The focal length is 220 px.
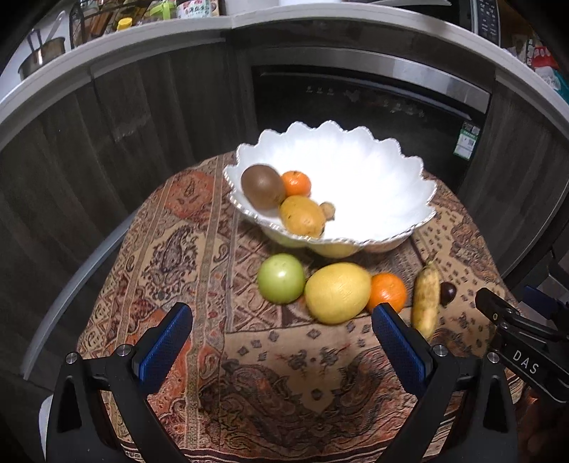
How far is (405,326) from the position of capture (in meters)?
0.08

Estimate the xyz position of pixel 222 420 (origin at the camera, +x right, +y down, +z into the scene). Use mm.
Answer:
(-51, 156, 138)

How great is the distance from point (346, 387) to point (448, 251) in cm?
22.7

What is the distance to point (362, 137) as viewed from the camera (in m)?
0.34

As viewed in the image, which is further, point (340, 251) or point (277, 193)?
point (277, 193)

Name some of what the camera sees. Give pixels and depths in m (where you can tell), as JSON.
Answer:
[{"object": "black oven door", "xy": [355, 106], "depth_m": 0.416}, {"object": "banana", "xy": [425, 298], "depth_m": 0.183}, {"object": "white scalloped bowl", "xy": [373, 185], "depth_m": 0.320}, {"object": "yellow-brown fruit", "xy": [302, 216], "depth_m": 0.240}, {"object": "pot", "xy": [42, 53]}, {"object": "big yellow citrus", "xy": [337, 292], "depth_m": 0.174}]

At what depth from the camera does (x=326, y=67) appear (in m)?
0.38

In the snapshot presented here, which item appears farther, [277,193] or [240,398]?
[277,193]

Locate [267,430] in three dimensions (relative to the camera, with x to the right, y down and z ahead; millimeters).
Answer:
(-12, 159, 134)

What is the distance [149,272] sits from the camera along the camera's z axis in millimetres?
245

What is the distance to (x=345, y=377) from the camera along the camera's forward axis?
0.536ft

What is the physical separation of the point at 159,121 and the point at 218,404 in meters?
0.51

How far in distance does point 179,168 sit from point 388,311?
0.54 metres

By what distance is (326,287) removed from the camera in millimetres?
178

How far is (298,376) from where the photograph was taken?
0.550 ft

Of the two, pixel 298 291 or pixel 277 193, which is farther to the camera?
pixel 277 193

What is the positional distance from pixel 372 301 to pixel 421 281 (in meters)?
0.07

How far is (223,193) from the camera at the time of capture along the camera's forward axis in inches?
13.58
